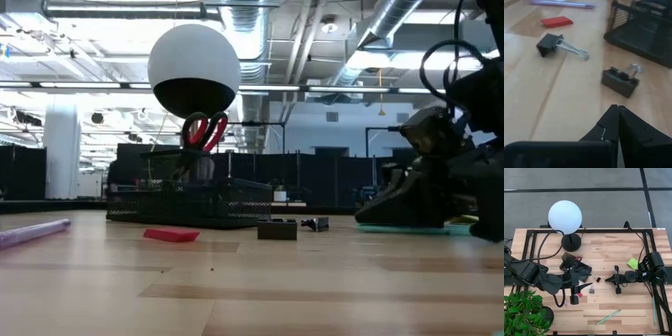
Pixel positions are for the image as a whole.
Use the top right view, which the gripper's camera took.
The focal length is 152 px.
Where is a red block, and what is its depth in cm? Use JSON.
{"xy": [557, 21], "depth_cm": 23.8}
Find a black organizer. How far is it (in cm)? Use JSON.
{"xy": [654, 28], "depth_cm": 28.0}
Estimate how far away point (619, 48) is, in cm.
21.2
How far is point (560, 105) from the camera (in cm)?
12.3
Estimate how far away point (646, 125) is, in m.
0.07
